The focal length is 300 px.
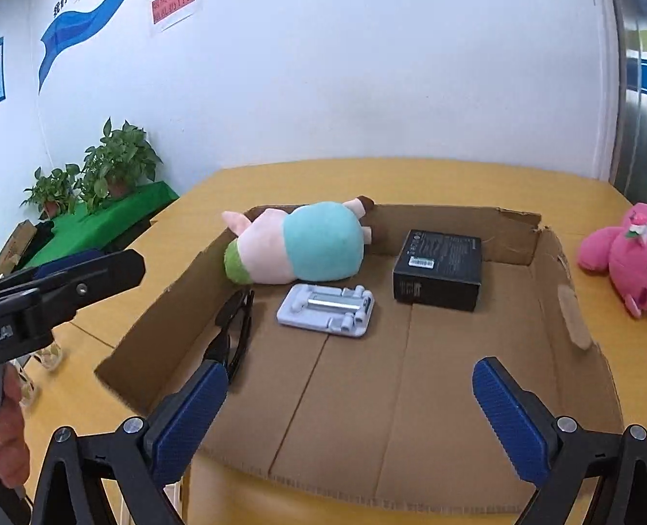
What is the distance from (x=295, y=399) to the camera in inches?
10.27

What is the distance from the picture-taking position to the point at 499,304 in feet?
1.004

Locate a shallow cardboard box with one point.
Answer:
(586, 325)

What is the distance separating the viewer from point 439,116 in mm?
699

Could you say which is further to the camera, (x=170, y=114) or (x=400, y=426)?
(x=170, y=114)

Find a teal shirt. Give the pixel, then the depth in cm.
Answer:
[300,245], 35.0 cm

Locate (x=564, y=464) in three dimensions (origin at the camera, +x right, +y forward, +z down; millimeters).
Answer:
(57, 41, 49)

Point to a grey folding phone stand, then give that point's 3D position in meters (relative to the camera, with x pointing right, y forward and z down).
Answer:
[326, 310], at (0.004, 0.328, 0.054)

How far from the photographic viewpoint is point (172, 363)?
0.308 metres

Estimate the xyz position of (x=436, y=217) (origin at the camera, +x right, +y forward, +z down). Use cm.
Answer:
(15.0, 37.6, -6.1)

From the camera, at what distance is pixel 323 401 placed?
25.5 centimetres

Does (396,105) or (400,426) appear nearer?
(400,426)

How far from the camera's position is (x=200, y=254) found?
0.354 meters

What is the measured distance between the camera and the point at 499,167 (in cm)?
68.1

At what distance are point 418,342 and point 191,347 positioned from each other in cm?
26.9

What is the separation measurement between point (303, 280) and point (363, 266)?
0.085 metres

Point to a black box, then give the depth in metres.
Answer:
(438, 272), 0.306 metres

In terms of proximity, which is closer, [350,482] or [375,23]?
[350,482]

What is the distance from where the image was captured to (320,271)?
0.363 m

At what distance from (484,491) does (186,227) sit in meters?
0.718

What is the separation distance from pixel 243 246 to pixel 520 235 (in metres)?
0.365
